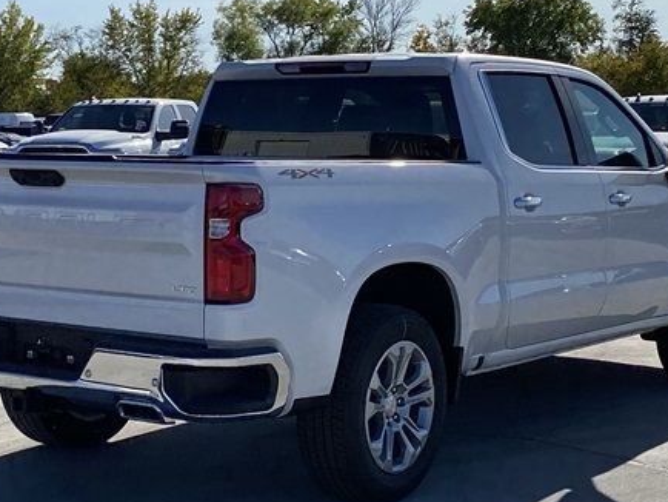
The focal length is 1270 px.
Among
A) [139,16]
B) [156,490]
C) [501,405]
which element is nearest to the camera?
[156,490]

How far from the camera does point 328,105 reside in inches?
261

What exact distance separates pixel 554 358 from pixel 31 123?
24184 millimetres

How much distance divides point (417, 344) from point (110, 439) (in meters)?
2.08

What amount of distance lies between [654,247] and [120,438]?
319 cm

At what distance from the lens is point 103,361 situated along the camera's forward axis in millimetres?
4918

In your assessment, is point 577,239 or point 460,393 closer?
point 577,239

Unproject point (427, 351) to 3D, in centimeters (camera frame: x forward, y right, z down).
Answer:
(565, 41, 45)

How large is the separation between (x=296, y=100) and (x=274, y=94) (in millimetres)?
151

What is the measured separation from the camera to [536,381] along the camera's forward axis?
8.17 meters

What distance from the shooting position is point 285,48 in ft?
216

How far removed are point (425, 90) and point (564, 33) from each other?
53.4 meters

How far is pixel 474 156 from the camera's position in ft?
20.1

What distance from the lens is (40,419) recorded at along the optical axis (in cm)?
644

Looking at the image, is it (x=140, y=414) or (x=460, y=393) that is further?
(x=460, y=393)

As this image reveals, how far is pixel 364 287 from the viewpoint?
216 inches

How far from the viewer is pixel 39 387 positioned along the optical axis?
16.9 feet

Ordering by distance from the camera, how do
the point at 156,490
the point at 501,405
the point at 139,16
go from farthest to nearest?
1. the point at 139,16
2. the point at 501,405
3. the point at 156,490

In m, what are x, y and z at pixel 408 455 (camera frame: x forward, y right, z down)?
(5.62, 0.33, 0.90)

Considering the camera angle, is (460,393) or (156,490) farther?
(460,393)

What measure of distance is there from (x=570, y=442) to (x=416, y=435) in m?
1.32

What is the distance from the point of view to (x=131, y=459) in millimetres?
6425

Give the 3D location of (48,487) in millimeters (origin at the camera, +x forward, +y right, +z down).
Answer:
(5964, -1347, 1115)
